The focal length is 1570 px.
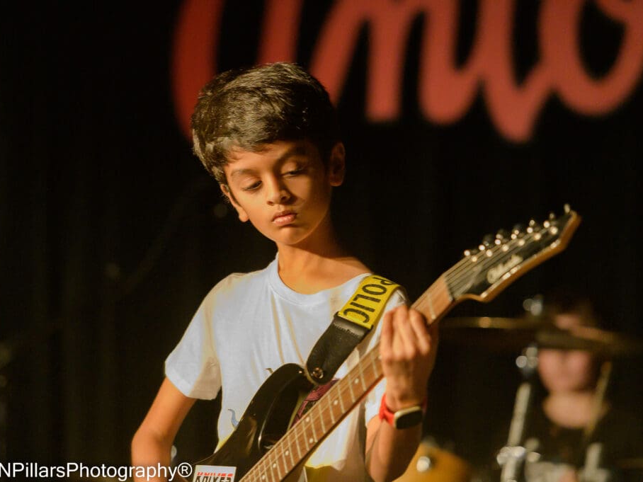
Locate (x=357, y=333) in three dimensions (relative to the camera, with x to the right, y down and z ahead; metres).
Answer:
(0.07, 0.17, 2.88)

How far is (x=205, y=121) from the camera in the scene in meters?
3.18

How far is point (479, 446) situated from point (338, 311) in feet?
5.56

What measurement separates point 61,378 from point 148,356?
1.24 feet

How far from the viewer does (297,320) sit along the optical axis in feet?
10.3

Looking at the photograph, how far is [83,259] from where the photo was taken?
5.61m

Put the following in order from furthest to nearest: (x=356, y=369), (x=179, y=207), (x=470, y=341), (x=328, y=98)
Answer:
(x=179, y=207)
(x=470, y=341)
(x=328, y=98)
(x=356, y=369)

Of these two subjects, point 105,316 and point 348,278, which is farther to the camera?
point 105,316

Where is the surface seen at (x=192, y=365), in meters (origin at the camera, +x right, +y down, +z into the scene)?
(-0.28, 0.27, 3.37)

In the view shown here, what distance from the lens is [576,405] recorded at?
4777mm

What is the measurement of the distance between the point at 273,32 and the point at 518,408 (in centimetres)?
156

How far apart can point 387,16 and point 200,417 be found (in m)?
1.41

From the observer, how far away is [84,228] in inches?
221

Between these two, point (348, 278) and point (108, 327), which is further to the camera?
point (108, 327)

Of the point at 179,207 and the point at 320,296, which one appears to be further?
the point at 179,207

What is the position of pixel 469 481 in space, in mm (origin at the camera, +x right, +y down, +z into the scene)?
(408, 665, 4336)

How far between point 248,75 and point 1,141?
2.78m

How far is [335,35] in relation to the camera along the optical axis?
5.04 m

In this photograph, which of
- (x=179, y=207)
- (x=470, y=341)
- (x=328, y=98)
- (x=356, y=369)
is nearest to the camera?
(x=356, y=369)

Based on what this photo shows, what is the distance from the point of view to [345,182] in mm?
4907

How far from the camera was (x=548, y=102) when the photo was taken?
4.51m

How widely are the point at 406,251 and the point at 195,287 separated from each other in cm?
88

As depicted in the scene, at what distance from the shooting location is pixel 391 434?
259 centimetres
